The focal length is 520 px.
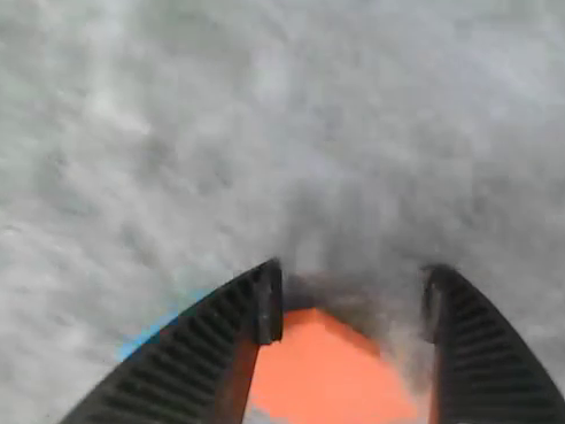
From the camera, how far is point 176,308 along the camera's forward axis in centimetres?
13.3

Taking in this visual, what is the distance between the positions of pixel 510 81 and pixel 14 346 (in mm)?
140

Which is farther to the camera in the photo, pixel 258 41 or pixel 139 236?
pixel 139 236

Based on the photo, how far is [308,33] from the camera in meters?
0.094

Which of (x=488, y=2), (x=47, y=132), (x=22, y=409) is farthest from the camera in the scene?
(x=22, y=409)

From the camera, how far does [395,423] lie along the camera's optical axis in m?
0.144

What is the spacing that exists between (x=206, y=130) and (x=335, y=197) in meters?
0.030

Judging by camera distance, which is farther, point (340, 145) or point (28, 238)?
point (28, 238)

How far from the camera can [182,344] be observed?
3.89 inches

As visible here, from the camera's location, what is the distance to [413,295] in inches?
4.77

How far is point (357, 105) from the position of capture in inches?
3.92

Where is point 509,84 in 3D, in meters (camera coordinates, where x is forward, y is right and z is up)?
(0.094, 0.043, 0.024)

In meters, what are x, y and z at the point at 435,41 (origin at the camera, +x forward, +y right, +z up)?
(0.092, 0.028, 0.031)

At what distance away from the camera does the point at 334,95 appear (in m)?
0.099

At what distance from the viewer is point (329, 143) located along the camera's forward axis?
10.4 cm

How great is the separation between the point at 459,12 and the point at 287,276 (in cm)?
6.8

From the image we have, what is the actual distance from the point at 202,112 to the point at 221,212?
0.024 meters

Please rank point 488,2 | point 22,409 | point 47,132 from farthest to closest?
point 22,409 → point 47,132 → point 488,2

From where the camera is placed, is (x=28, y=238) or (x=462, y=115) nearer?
(x=462, y=115)

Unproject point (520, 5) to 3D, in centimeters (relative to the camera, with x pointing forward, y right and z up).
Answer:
(8.7, 4.2, 3.6)

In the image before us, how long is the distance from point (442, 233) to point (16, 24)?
0.311 feet

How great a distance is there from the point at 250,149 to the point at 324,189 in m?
0.018

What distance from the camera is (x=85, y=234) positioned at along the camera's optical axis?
0.125 metres
